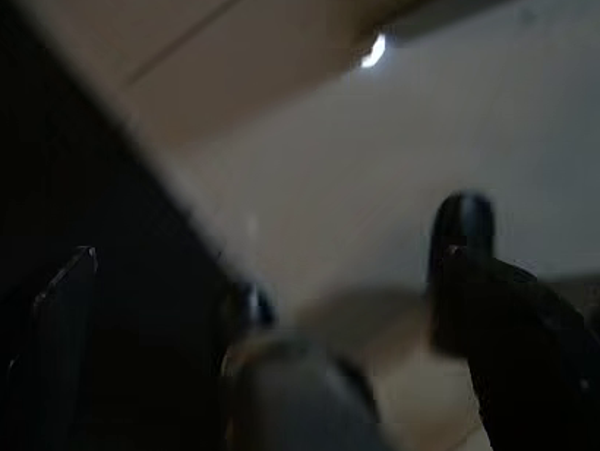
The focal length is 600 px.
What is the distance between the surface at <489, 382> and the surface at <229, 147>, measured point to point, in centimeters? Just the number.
54.8
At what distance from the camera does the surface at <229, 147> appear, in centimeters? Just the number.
62.4
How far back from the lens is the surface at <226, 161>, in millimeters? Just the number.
625
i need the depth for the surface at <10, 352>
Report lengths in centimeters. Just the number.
7.3
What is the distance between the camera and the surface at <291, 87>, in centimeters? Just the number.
62.6
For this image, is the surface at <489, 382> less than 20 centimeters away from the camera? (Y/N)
Y
